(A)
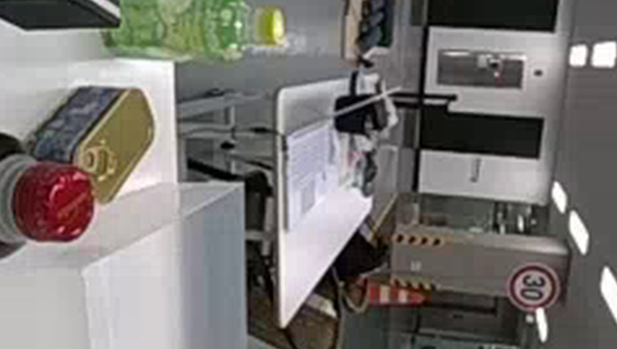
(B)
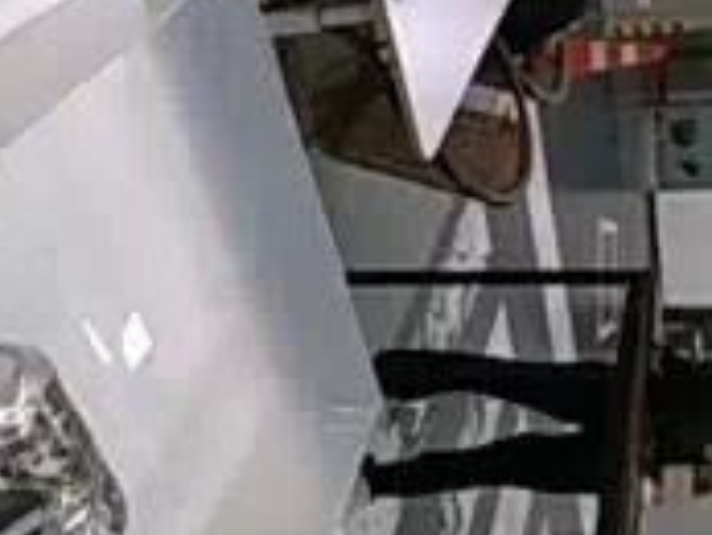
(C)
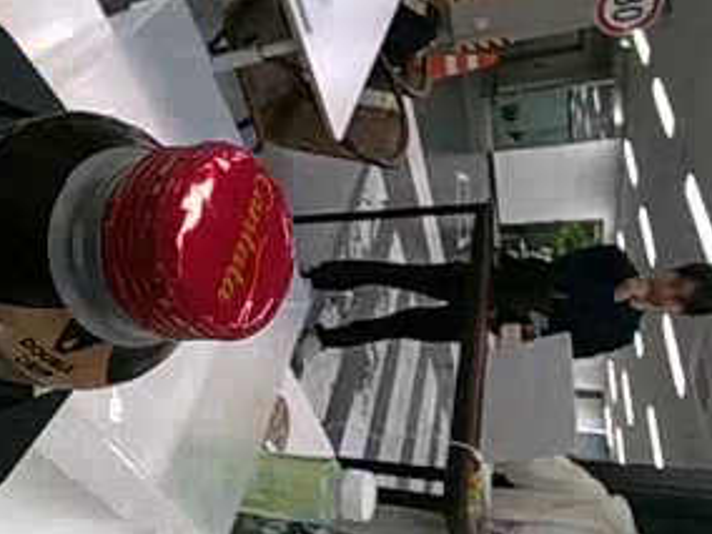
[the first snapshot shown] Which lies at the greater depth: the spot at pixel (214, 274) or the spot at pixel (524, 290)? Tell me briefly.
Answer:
I'd go with the spot at pixel (524, 290).
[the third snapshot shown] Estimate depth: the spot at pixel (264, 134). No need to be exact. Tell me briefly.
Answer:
Depth: 5 feet.
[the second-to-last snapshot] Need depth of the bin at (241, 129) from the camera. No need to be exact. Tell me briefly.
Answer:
That's 2 feet.
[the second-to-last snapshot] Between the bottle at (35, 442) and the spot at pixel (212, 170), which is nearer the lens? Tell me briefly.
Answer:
The bottle at (35, 442) is closest.
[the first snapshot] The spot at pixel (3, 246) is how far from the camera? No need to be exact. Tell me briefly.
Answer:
Somewhere near 1 foot.
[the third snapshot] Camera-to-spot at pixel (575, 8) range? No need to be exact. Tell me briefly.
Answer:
It's roughly 23 feet from the lens.
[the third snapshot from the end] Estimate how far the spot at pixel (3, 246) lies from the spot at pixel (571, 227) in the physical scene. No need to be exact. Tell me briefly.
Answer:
About 27 feet apart.
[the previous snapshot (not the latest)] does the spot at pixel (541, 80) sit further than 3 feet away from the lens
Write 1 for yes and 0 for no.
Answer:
1
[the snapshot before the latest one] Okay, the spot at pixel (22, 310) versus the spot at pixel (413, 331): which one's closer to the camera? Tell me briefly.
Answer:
The spot at pixel (22, 310), by the look of it.
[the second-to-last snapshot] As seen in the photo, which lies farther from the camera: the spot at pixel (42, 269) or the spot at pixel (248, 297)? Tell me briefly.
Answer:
That's the spot at pixel (248, 297).
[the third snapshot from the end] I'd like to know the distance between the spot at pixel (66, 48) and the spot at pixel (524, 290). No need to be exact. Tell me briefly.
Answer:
I get 16 feet.
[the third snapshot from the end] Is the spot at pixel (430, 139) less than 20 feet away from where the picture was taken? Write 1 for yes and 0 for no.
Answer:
0
